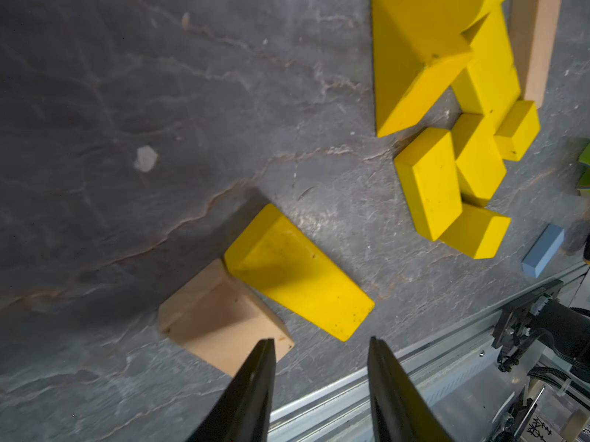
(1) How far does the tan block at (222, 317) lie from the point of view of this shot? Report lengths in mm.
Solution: 104 mm
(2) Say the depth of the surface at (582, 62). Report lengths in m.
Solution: 0.177 m
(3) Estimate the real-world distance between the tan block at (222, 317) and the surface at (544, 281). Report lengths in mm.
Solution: 501 mm
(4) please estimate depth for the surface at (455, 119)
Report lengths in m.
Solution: 0.139 m
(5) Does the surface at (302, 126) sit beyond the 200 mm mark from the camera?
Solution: No
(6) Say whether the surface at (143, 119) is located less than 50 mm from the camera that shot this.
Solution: No
